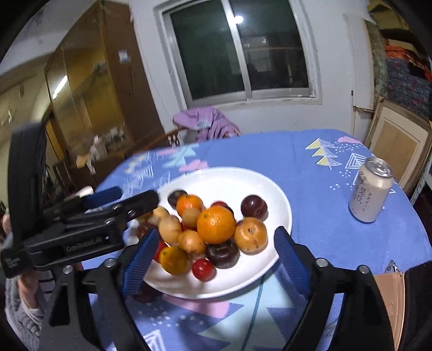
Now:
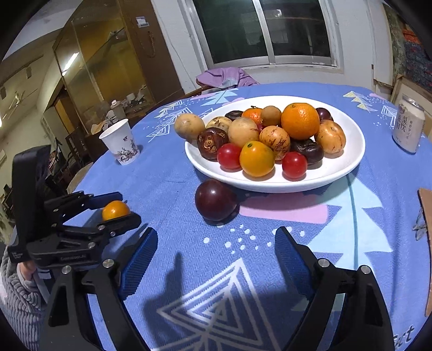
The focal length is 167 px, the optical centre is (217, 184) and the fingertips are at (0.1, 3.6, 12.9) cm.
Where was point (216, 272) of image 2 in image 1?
[143, 334]
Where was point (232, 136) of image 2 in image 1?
[160, 231]
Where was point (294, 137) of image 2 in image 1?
[209, 241]
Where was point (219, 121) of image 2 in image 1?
[154, 212]
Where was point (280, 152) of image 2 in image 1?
[195, 255]
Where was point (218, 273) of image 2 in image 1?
[145, 335]
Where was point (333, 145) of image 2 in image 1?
[247, 247]
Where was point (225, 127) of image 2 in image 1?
[157, 220]
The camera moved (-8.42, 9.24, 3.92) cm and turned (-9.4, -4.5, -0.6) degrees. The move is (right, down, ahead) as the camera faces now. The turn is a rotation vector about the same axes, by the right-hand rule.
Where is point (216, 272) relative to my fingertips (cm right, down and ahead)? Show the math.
Match in image 1: (143, 334)
Lens distortion: too large to triangulate
Depth ~ 12.9 cm
Right of the camera ~ -0.1 cm
Down from the camera ~ 7.6 cm
Offset = (right, down, depth) - fingertips = (-0.1, 7.6, 12.9) - (0.1, 3.6, 12.9) = (-0.2, 4.0, 0.0) cm
Between the fingers? no
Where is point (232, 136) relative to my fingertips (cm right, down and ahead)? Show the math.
Match in image 1: (160, 231)
Lens distortion: too large to triangulate
Depth ~ 20.2 cm
Right of the camera = (x - centre x) * depth / focal length = (232 - 217) * 20.2 / 167 = 1.8 cm
Down from the camera = (y - centre y) * depth / focal length = (136 - 184) * 20.2 / 167 = -5.8 cm
Offset = (right, down, depth) - fingertips = (1.8, -5.8, 20.2) - (0.1, 3.6, 12.9) = (1.7, -9.4, 7.3) cm
Between the fingers? no
